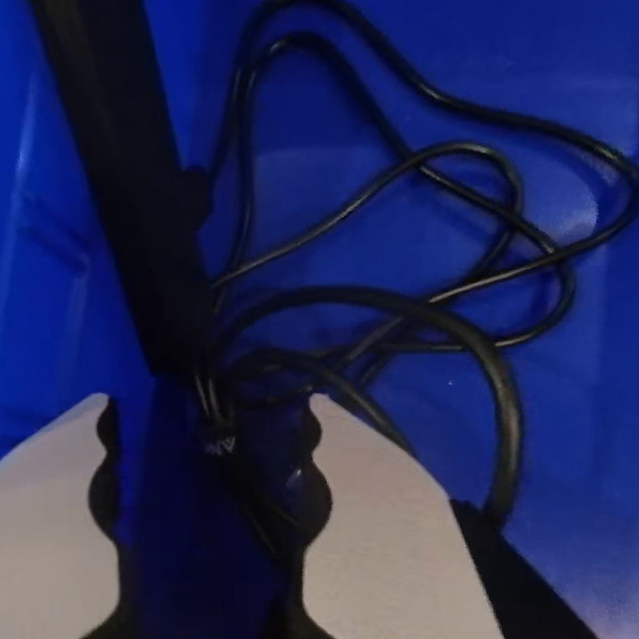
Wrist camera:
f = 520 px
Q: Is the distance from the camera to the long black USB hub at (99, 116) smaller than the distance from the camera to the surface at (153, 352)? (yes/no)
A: yes
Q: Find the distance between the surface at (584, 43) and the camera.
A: 20.2cm
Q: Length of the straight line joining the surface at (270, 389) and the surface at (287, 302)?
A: 2.8cm
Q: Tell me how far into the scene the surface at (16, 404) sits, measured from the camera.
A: 10.1cm
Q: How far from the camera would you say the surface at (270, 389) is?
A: 17.0cm
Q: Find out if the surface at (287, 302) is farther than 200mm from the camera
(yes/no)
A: no
